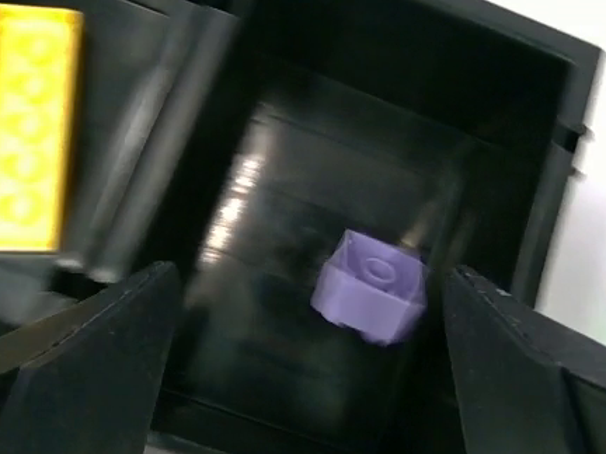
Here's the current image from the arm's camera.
I need to line up with the yellow brick @ <17, 128>. How far sideways?
4.3 in to the left
Compute the lateral displacement of the lilac brick @ <369, 286> from the center of the fingertips.
0.8 in to the right
To center the gripper on the tray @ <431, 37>, go left or right?
Right
